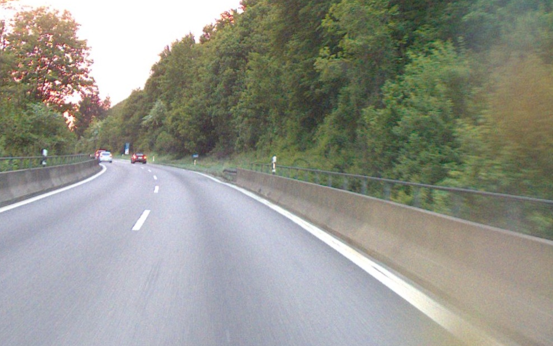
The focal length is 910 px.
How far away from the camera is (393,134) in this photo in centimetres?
4262

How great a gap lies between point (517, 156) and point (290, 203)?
6.70 meters

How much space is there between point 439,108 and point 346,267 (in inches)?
964

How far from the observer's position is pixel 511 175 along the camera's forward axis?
23377 mm

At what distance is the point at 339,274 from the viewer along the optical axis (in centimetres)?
1197

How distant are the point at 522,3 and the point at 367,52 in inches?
347

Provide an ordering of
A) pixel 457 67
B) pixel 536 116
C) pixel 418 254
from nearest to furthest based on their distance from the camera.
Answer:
pixel 418 254 < pixel 536 116 < pixel 457 67

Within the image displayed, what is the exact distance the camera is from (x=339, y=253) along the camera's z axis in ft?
47.7

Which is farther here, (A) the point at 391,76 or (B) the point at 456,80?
(A) the point at 391,76

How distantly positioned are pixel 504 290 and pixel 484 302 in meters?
0.30

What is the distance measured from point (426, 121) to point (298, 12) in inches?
1126

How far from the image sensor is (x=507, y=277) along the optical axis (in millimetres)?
9001

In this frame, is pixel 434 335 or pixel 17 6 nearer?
pixel 434 335

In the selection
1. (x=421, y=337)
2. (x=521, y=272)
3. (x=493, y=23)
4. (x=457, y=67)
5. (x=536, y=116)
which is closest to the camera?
(x=421, y=337)

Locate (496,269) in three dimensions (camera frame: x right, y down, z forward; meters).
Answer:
(2.23, 0.93, 9.35)

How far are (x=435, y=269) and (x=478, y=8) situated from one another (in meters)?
32.8

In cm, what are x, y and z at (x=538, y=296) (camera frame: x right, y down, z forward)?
(230, 103, 812)

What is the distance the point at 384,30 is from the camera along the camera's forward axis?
154ft

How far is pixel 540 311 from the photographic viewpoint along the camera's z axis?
7866 mm

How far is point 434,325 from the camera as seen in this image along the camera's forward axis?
853 cm

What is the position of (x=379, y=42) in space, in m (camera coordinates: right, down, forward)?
(5.24, -6.37, 46.72)

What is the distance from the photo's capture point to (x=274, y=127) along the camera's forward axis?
7337 centimetres

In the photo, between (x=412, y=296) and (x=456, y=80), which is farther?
(x=456, y=80)
